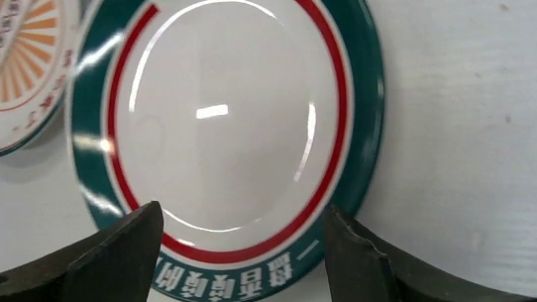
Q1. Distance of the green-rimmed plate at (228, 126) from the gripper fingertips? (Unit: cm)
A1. The distance separating the green-rimmed plate at (228, 126) from the fingertips is 7.1 centimeters.

